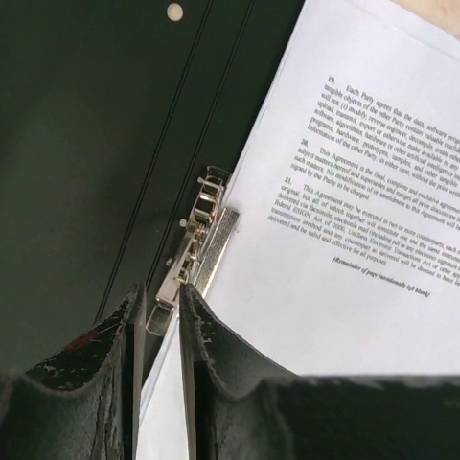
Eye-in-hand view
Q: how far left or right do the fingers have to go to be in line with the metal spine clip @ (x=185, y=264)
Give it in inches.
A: Around 0.4 inches to the right.
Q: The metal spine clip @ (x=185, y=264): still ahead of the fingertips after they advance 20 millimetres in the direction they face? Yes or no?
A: yes
